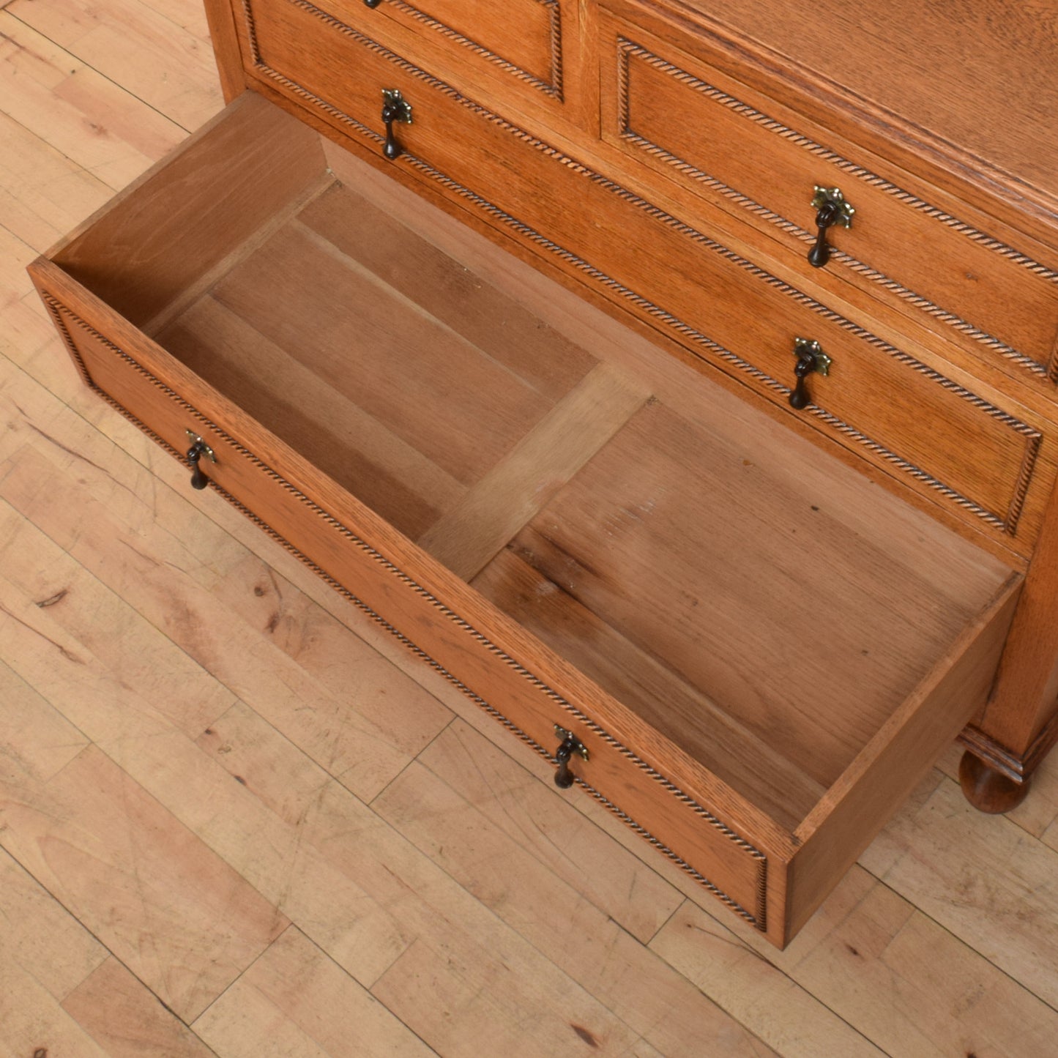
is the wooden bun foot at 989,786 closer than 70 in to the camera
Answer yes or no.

no

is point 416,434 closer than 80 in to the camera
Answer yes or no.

no

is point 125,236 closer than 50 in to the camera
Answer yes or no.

no

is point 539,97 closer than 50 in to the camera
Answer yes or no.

no

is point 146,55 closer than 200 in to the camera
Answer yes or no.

yes

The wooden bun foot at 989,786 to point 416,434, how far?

71.9 cm

